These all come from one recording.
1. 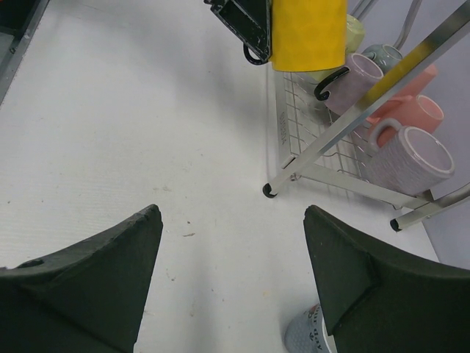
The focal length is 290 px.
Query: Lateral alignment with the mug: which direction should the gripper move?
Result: right
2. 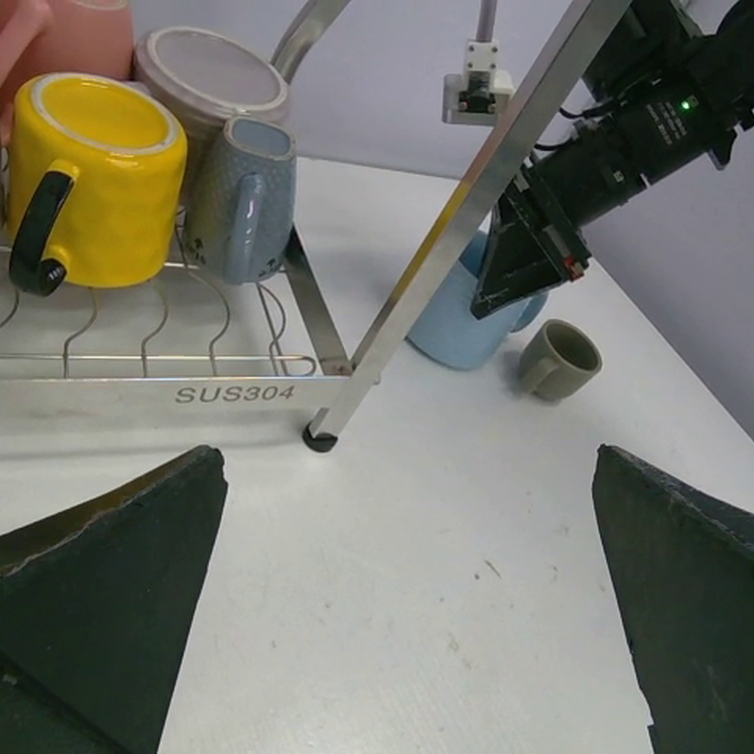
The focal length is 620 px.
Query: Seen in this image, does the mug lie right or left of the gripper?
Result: left
